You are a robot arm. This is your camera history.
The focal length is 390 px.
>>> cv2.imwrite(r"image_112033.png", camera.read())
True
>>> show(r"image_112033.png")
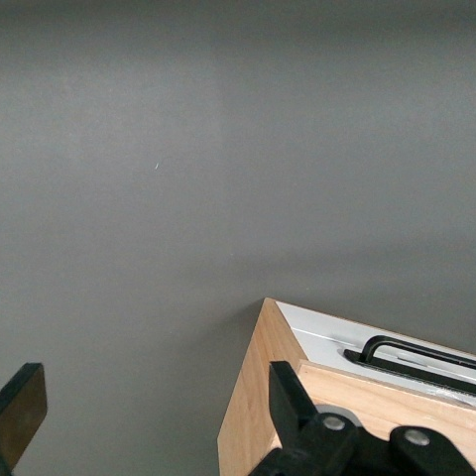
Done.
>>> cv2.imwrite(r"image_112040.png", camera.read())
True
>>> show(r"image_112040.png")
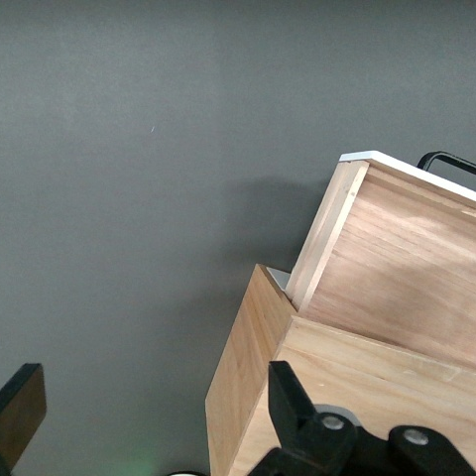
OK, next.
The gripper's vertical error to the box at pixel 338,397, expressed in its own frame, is 127mm down.
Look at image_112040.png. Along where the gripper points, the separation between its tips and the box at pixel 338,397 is 238mm.
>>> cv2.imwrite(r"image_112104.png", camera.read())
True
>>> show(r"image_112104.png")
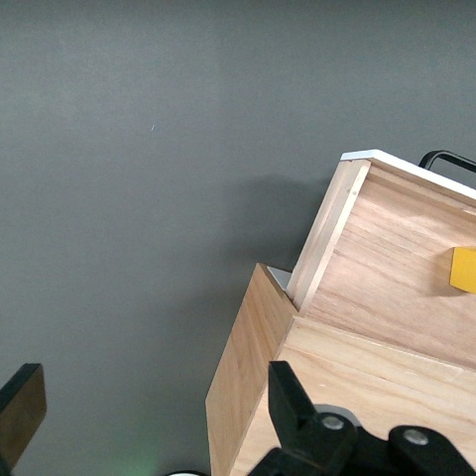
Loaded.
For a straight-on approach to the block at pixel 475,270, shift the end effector 344mm to the right and 5mm up.
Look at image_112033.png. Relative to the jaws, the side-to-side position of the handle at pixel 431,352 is 285mm to the right.
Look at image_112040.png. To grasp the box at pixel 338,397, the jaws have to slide right.
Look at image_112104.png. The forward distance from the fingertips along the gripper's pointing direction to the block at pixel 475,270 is 273mm.
